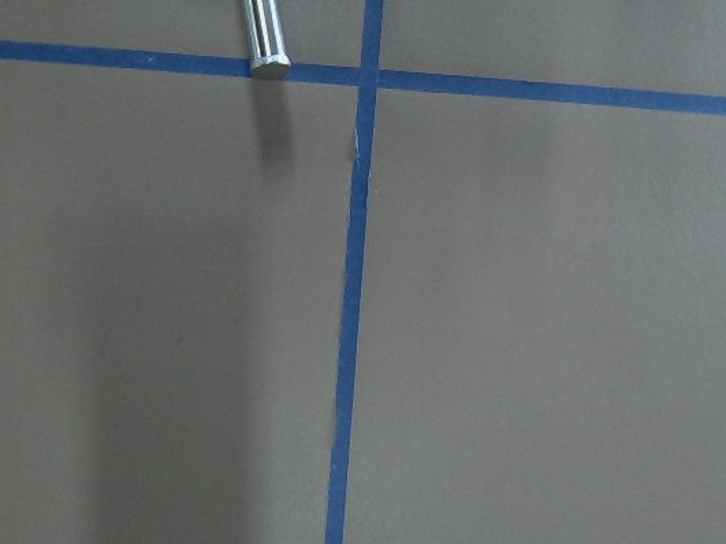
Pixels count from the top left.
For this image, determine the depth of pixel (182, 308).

The camera is 347 mm from pixel (182, 308).

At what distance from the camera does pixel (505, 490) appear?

I'd say 354 mm.

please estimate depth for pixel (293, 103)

Pixel (293, 103) sits about 346 mm away.

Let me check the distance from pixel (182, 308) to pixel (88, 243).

About 62 mm apart.

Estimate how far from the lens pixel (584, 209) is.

Close to 352 mm.

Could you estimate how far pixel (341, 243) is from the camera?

349 mm, roughly.

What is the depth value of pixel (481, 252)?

Pixel (481, 252) sits about 351 mm away.

